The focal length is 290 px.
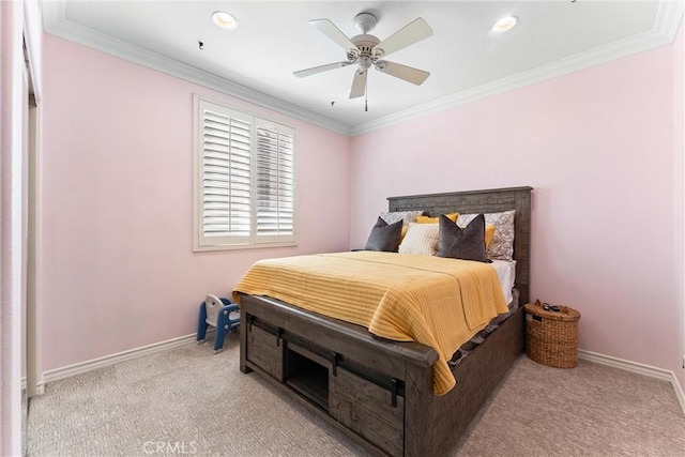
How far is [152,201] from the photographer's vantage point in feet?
8.43

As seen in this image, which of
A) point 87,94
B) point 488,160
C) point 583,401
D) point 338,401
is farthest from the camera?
point 488,160

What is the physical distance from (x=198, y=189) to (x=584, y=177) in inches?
141

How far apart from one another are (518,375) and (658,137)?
213cm

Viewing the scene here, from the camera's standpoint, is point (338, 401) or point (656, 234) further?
point (656, 234)

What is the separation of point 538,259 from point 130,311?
375 centimetres

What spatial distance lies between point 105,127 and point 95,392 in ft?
6.52

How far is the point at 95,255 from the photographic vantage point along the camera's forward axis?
2.28 metres

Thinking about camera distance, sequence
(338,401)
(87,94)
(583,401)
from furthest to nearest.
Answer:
(87,94) > (583,401) > (338,401)

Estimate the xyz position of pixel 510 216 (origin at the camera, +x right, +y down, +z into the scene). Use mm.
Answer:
(1614, -113, 2756)

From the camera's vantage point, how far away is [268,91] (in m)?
3.27

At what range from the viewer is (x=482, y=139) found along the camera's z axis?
3.14m

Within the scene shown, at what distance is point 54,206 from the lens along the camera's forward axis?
83.0 inches

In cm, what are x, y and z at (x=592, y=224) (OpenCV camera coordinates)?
(216, -4, 247)

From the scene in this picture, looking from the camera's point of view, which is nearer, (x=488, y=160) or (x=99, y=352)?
(x=99, y=352)

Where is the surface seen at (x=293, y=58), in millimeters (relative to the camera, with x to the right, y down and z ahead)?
(-444, -1551, 2607)

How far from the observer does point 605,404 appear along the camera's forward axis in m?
1.86

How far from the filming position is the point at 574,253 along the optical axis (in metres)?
2.57

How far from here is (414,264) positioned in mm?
2055

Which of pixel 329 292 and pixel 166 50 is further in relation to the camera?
pixel 166 50

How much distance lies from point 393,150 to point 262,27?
2.24 m

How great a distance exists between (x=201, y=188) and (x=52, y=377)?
1814 mm

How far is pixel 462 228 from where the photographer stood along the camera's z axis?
2770 millimetres
